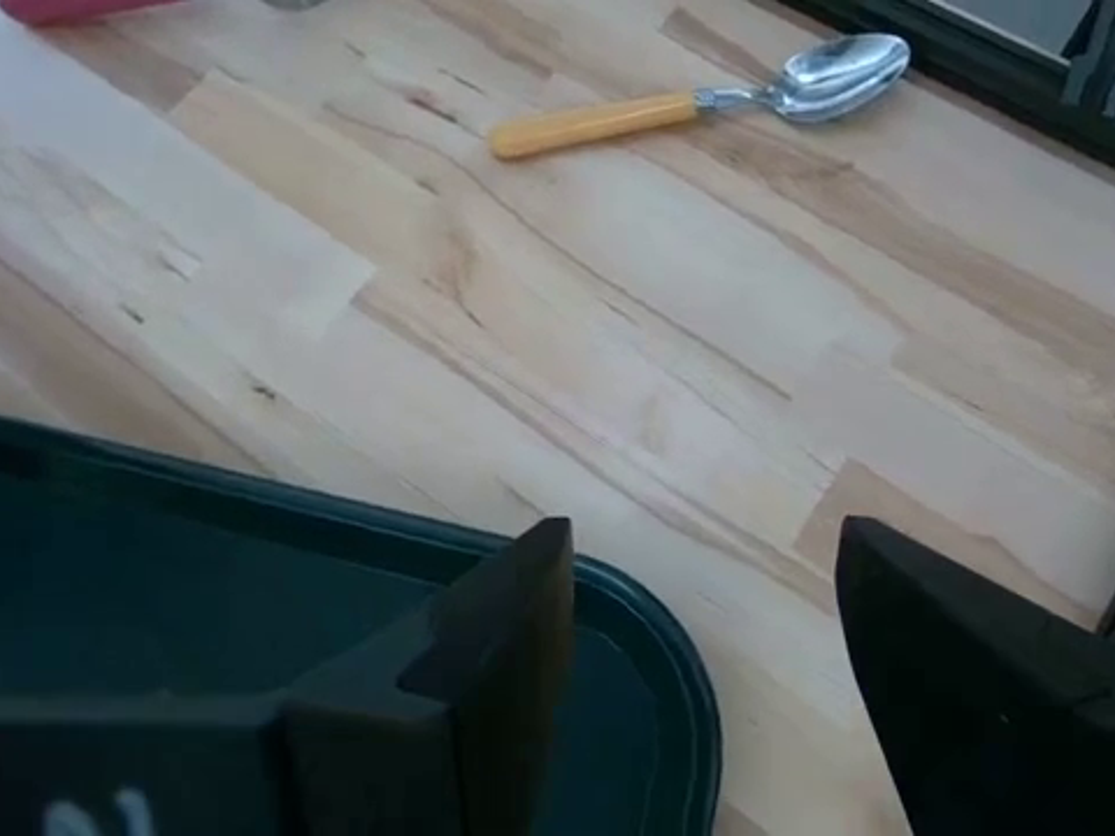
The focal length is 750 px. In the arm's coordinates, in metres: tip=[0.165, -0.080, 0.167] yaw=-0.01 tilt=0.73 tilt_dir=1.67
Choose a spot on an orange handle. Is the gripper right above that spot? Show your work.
Orange handle: pixel (530, 135)
Spot straight below the gripper: (707, 644)
Error right in the image ≈ -0.075 m
Error up in the image ≈ 0.227 m
Image right, in the arm's axes = (cos(yaw), sin(yaw)) = (cos(-0.01), sin(-0.01)) = (1.000, -0.010)
Image up, in the arm's axes = (-sin(yaw), cos(yaw)) = (0.010, 1.000)
Move = error right × image right + error up × image up = -0.075 × (1.000, -0.010) + 0.227 × (0.010, 1.000) = (-0.073, 0.228) m
Target = tip + move = (0.165, -0.080) + (-0.073, 0.228) = (0.092, 0.148) m
Length of the move = √((-0.073)² + 0.228²) = 0.239 m
Lined up (within 0.02 m)? 0.239 ≥ 0.02, so no
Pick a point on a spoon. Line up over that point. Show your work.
Spoon: pixel (846, 70)
Spot straight below the gripper: (707, 644)
Error right in the image ≈ 0.071 m
Error up in the image ≈ 0.246 m
Image right, in the arm's axes = (cos(yaw), sin(yaw)) = (cos(-0.01), sin(-0.01)) = (1.000, -0.010)
Image up, in the arm's axes = (-sin(yaw), cos(yaw)) = (0.010, 1.000)
Move = error right × image right + error up × image up = 0.071 × (1.000, -0.010) + 0.246 × (0.010, 1.000) = (0.073, 0.245) m
Target = tip + move = (0.165, -0.080) + (0.073, 0.245) = (0.238, 0.165) m
Length of the move = √(0.073² + 0.245²) = 0.256 m
Lined up already (within 0.02 m)? 0.256 ≥ 0.02, so no
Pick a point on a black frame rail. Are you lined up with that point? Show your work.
Black frame rail: pixel (1058, 94)
Spot straight below the gripper: (707, 644)
Error right in the image ≈ 0.163 m
Error up in the image ≈ 0.232 m
Image right, in the arm's axes = (cos(yaw), sin(yaw)) = (cos(-0.01), sin(-0.01)) = (1.000, -0.010)
Image up, in the arm's axes = (-sin(yaw), cos(yaw)) = (0.010, 1.000)
Move = error right × image right + error up × image up = 0.163 × (1.000, -0.010) + 0.232 × (0.010, 1.000) = (0.165, 0.230) m
Target = tip + move = (0.165, -0.080) + (0.165, 0.230) = (0.330, 0.150) m
Length of the move = √(0.165² + 0.230²) = 0.283 m
Lined up (within 0.02 m)? 0.283 ≥ 0.02, so no
